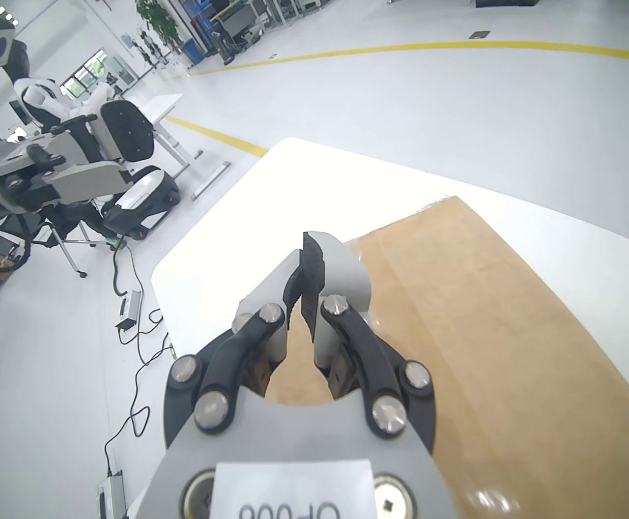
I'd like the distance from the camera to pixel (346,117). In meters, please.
1.68 meters.
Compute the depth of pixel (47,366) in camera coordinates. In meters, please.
1.82 meters.
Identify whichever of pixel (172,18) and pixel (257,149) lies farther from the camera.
Pixel (172,18).
